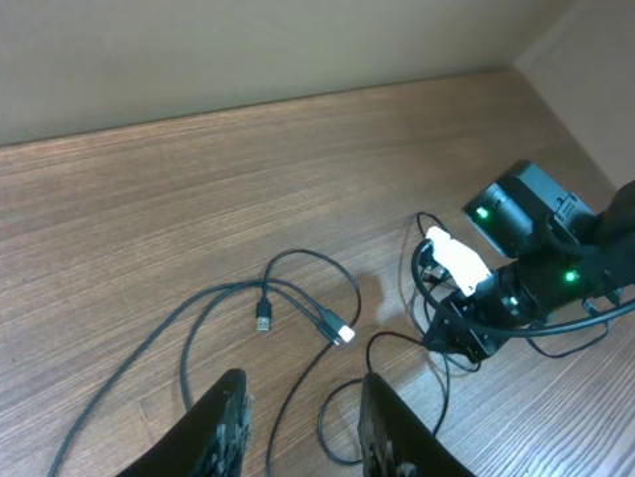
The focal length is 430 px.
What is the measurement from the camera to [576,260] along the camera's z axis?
338 mm

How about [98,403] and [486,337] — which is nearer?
[98,403]

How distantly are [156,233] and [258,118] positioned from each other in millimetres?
222

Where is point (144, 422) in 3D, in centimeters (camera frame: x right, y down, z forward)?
(-14.7, 15.5, 35.8)

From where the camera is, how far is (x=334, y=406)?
432mm

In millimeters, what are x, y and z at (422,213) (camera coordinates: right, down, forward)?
(150, -35, 616)

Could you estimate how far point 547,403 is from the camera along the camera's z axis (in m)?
0.547

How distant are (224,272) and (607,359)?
1.884 feet

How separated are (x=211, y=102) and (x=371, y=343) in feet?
1.161

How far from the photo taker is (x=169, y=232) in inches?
17.56

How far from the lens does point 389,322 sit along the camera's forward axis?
0.507 metres

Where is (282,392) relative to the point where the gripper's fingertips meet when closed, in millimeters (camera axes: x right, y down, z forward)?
(-32, 116, 322)

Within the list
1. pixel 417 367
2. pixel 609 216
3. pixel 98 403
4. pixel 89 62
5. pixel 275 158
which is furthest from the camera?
pixel 275 158

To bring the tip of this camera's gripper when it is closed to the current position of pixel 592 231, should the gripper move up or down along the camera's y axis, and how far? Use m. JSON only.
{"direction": "up", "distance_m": 0.040}

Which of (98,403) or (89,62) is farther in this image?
(89,62)

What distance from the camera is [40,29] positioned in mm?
348

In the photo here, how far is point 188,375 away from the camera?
0.389 meters

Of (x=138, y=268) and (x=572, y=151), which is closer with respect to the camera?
(x=138, y=268)

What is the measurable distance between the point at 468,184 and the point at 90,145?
1.775 feet

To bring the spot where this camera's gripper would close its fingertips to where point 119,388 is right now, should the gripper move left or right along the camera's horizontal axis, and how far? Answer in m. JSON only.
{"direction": "left", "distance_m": 0.167}

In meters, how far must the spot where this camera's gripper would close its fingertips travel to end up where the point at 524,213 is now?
0.318

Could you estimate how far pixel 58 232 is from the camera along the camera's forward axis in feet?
1.311

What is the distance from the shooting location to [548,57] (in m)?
0.922

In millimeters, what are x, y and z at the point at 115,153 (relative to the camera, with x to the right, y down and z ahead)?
(-220, -93, 462)

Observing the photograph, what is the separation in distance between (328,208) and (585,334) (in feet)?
1.422

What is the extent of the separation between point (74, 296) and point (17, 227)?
8.5cm

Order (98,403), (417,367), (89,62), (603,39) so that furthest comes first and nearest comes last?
(603,39), (417,367), (89,62), (98,403)
